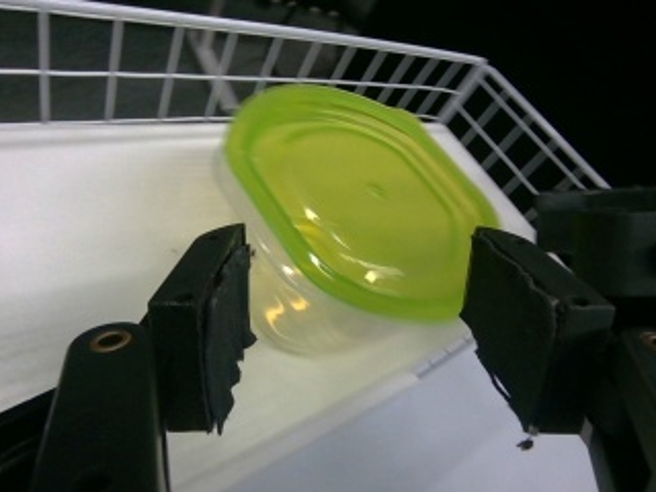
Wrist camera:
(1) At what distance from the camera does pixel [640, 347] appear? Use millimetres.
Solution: 69 millimetres
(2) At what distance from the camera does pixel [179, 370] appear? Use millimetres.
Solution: 76 millimetres
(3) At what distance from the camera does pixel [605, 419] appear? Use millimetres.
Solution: 73 millimetres
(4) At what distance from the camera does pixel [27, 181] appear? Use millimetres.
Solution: 360 millimetres
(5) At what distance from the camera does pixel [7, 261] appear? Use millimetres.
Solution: 318 millimetres
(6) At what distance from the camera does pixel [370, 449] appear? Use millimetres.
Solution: 377 millimetres
